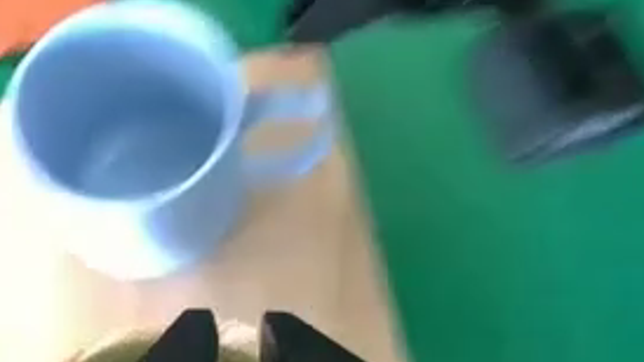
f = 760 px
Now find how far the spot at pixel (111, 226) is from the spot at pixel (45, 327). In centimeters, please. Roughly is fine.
8 centimeters.
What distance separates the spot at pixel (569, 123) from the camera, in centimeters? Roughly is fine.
19 centimeters.
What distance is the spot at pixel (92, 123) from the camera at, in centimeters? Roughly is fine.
31 centimeters.
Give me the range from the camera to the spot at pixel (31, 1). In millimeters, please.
434 millimeters.
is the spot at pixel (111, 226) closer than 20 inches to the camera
Yes.
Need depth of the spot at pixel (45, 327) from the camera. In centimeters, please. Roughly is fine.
32 centimeters.
